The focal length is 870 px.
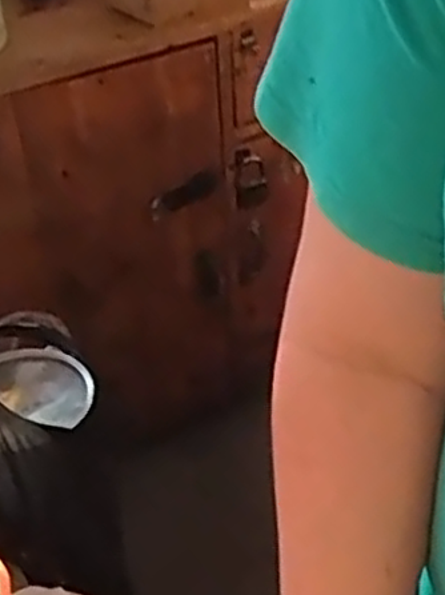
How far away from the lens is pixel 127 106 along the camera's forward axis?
1176 mm

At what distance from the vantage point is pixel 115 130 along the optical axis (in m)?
1.191

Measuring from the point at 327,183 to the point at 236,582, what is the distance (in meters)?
1.085

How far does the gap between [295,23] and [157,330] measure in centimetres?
113.1

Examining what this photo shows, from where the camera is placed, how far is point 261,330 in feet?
5.354

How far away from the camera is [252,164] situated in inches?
52.83

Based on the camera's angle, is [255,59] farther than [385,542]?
Yes

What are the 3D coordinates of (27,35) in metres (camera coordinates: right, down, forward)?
(-0.239, -0.318, 1.148)

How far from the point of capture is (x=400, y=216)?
13.12 inches

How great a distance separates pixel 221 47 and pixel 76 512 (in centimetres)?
70.6

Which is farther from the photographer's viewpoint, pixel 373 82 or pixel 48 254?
pixel 48 254

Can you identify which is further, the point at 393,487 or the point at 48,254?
the point at 48,254

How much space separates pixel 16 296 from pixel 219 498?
1.372ft

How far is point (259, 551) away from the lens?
1339mm

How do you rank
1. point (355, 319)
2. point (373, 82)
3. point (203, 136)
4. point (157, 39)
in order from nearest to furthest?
point (373, 82)
point (355, 319)
point (157, 39)
point (203, 136)

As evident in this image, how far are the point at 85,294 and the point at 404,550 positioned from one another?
960 mm

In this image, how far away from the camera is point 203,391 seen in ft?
5.231

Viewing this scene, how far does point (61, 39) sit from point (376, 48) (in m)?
0.913

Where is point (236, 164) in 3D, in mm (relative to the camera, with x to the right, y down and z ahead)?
(22, -192, 1330)

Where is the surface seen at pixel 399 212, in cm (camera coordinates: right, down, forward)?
(6.7, -3.1, 33.2)

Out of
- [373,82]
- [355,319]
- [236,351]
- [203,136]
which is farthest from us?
[236,351]

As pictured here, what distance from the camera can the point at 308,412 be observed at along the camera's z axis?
1.341 feet

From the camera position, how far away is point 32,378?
764 millimetres
